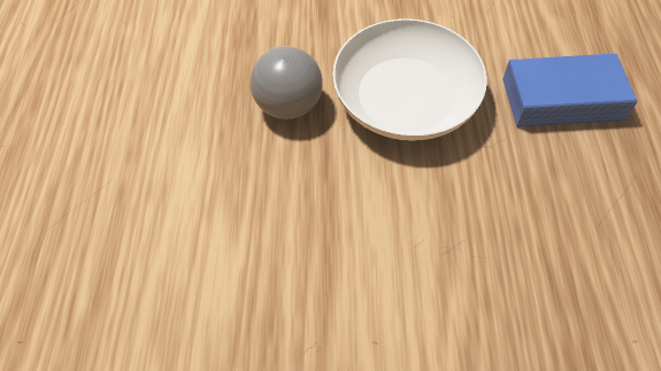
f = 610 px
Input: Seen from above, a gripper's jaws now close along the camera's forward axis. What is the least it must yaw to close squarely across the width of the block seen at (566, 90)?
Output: 4 deg
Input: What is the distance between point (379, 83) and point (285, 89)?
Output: 6.5 centimetres
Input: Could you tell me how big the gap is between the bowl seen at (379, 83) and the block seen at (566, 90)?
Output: 1.7 centimetres
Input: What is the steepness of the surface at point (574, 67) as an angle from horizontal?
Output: 0 deg
